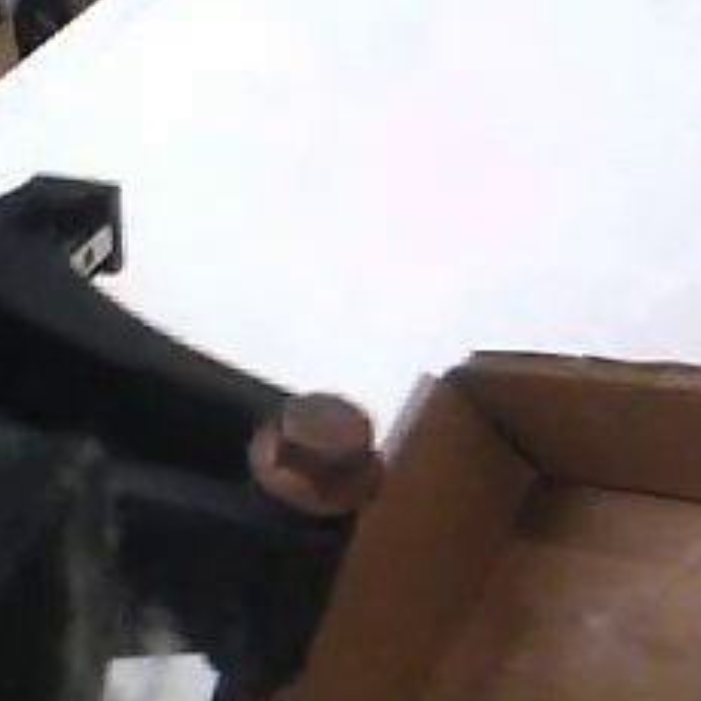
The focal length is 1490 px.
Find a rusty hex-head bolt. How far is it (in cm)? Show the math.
Position in the image: (318, 461)
Opposite edges: (281, 418), (365, 502)
Size in the image = sqrt((365 - 281)^2 + (502 - 418)^2) = 119 px
Physical size ≈ 1.8 cm
Distance = focal length * physical size / size in the image = 1490 * 1.8 / 119 = 22.5 cm
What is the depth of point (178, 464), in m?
0.235
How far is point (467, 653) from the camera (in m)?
0.324
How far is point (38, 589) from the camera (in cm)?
10.2
